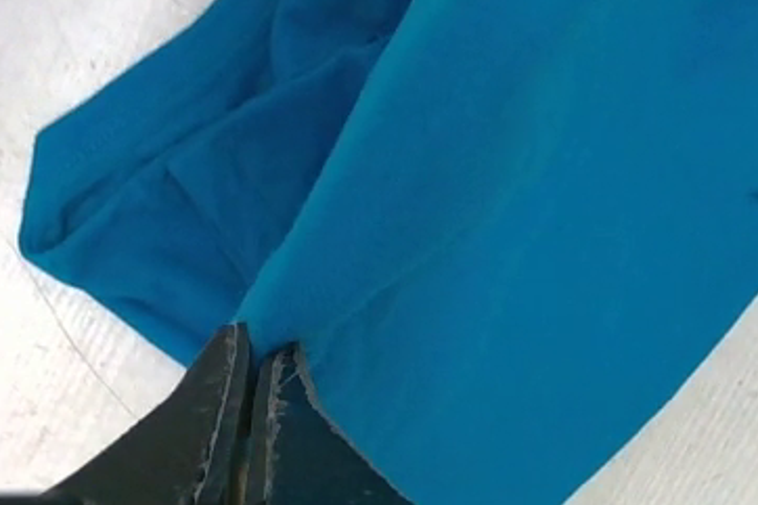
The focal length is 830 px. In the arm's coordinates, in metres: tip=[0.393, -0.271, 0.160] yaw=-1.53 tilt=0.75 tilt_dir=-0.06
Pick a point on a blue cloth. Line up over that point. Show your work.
Blue cloth: at (514, 107)
Where the gripper would land: (241, 252)
Gap right in the image ≈ 0.058 m
Gap up in the image ≈ 0.045 m
Image right, in the arm's axes = (cos(yaw), sin(yaw)) = (cos(-1.53), sin(-1.53)) = (0.041, -0.999)
Image up, in the arm's axes = (-sin(yaw), cos(yaw)) = (0.999, 0.041)
Move = gap right × image right + gap up × image up = 0.058 × (0.041, -0.999) + 0.045 × (0.999, 0.041) = (0.047, -0.056) m
Target = tip + move = (0.393, -0.271) + (0.047, -0.056) = (0.440, -0.327) m
Distance to move = √(0.047² + (-0.056)²) = 0.073 m
Lined up to begin with (within 0.02 m)? 0.073 ≥ 0.02, so no
